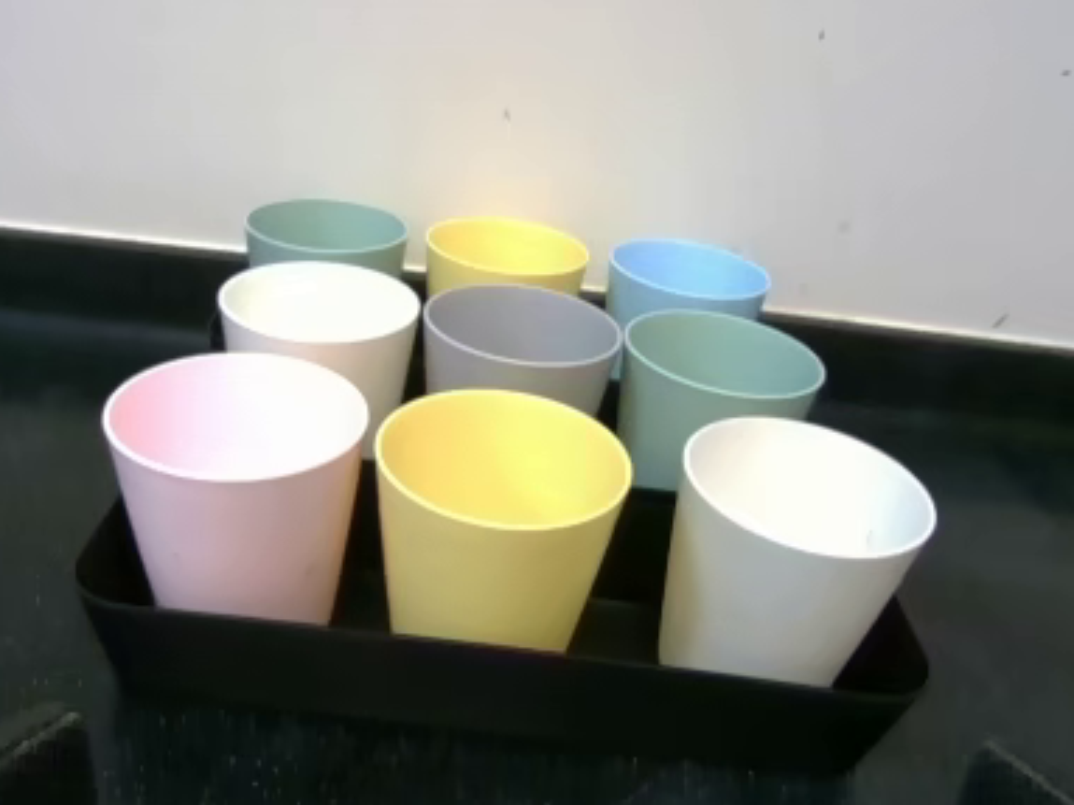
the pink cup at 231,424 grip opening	0.067 m.
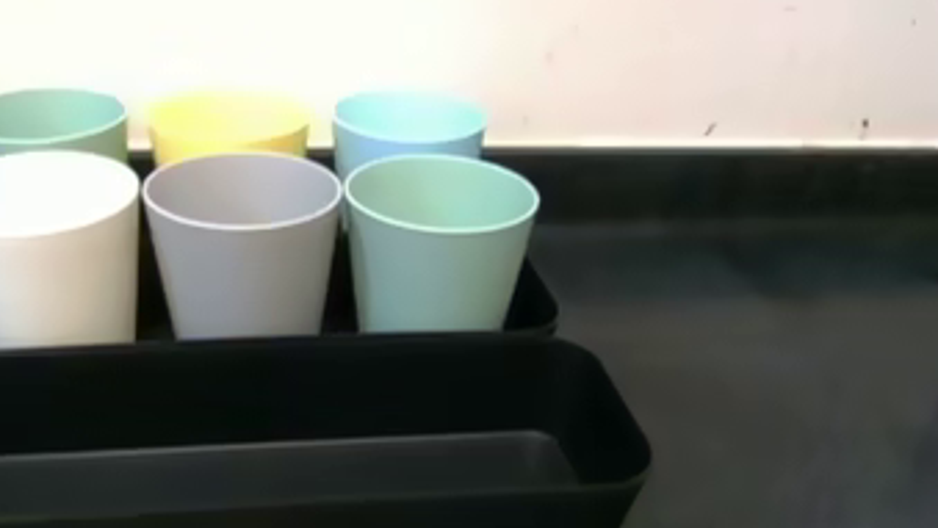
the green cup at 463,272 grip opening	0.069 m.
